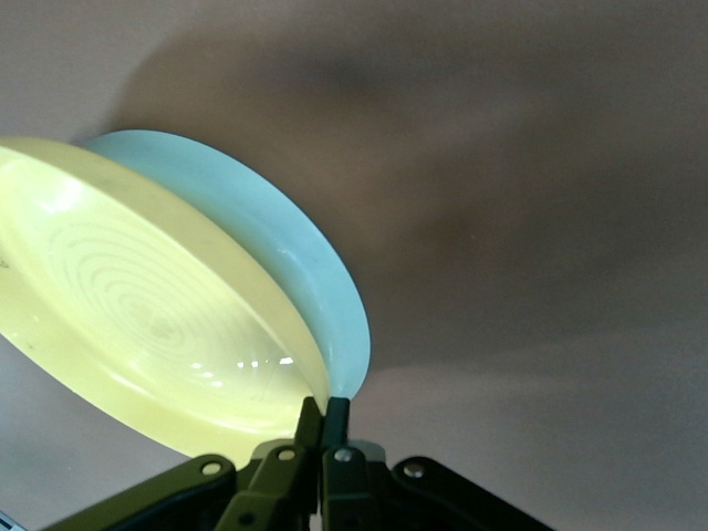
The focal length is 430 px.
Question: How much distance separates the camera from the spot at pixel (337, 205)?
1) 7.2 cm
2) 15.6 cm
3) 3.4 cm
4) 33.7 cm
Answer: 2) 15.6 cm

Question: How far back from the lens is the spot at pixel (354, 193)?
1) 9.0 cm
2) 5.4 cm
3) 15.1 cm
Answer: 3) 15.1 cm

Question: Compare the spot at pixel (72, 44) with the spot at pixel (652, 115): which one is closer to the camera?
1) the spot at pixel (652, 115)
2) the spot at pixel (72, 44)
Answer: 1) the spot at pixel (652, 115)

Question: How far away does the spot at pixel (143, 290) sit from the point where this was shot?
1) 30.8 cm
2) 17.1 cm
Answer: 2) 17.1 cm

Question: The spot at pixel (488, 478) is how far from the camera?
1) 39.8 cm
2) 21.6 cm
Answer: 2) 21.6 cm

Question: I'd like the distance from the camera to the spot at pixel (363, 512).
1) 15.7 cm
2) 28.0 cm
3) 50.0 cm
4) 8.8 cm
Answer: 4) 8.8 cm

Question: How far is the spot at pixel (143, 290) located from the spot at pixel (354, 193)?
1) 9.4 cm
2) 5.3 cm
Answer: 1) 9.4 cm

